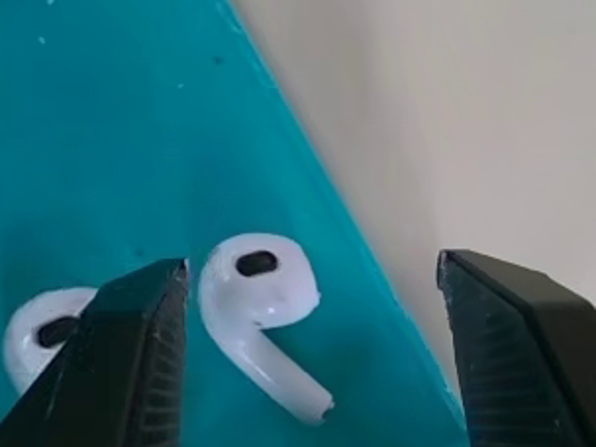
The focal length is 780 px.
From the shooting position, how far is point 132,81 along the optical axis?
0.148 m

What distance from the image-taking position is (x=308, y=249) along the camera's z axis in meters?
0.148

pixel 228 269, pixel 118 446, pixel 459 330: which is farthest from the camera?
pixel 228 269

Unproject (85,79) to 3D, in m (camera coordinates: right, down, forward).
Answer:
(-0.041, -0.027, 0.147)

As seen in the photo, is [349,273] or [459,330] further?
[349,273]

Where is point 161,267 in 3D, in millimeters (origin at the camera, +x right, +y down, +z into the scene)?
(-17, 5, 96)

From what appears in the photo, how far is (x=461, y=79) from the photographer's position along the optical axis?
159 mm

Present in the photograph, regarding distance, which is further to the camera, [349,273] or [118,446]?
[349,273]

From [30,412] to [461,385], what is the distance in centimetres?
5.1

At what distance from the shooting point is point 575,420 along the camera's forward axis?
0.065 m

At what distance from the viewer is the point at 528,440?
2.89 inches

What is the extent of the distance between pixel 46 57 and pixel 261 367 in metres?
0.071

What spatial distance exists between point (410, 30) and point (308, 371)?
71 millimetres

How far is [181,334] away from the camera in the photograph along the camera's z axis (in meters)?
0.096

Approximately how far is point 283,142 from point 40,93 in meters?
0.047

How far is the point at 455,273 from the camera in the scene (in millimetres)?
95

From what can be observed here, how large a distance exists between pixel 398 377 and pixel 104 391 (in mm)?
88

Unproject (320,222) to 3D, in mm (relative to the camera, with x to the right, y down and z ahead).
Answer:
(4, 0, 150)

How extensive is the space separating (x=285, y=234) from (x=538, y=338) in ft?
0.260

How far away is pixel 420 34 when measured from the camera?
15.8 centimetres

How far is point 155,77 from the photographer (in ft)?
0.487

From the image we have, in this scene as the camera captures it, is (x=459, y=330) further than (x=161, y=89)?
No

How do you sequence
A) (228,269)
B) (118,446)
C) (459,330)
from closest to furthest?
(118,446), (459,330), (228,269)
